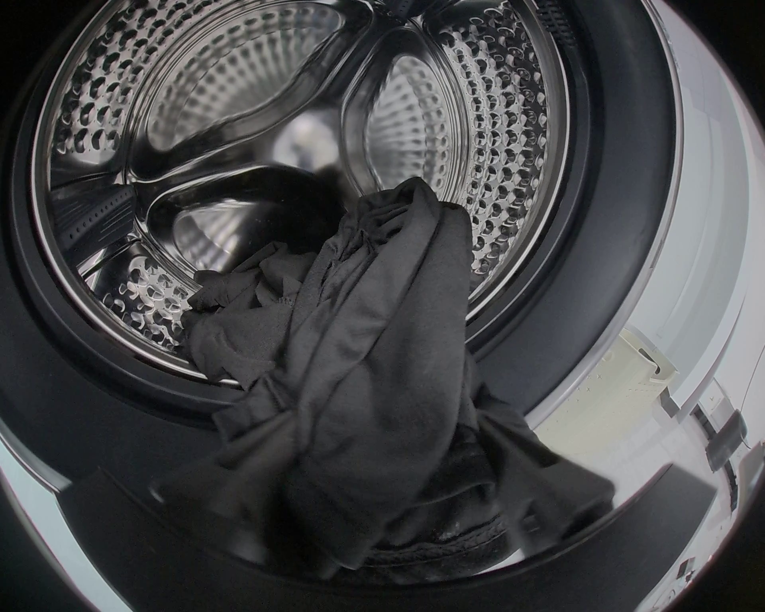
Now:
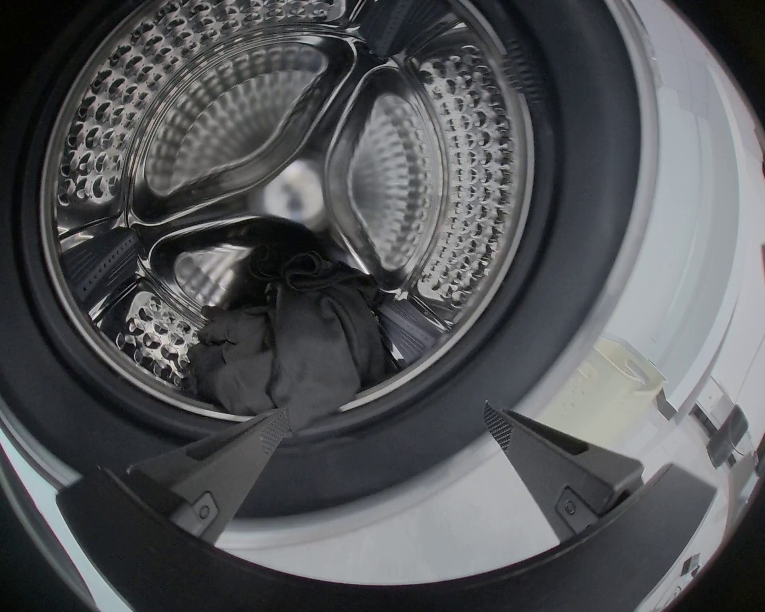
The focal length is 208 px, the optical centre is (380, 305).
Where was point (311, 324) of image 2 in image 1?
[322, 275]
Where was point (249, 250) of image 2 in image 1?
[255, 205]
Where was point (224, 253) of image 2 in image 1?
[227, 210]
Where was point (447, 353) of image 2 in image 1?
[476, 313]
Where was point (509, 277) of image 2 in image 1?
[547, 230]
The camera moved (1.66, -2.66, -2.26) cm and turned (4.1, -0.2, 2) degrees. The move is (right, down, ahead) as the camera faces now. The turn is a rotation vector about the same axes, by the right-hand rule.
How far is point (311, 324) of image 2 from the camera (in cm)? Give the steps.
In image 1: (322, 275)
Lens distortion: small
With the camera's turn undone = (322, 275) rotated by (-4.1, 0.2, -2) degrees = (322, 292)
Shift in y = 292 − 324 = -32 px
Pixels from centre = 292 − 305 = -13 px
Depth = (focal length × move down − pixels from centre × move ahead) ÷ shift = (208 × (-2.66) − (-13) × (-2.26)) ÷ (-32) = (-553.28 − 29.38) ÷ (-32) = -582.66 ÷ (-32) = 18.2 cm
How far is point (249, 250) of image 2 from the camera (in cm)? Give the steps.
In image 1: (255, 205)
Lens distortion: too large to triangulate
Estimated depth ≈ 26.0 cm
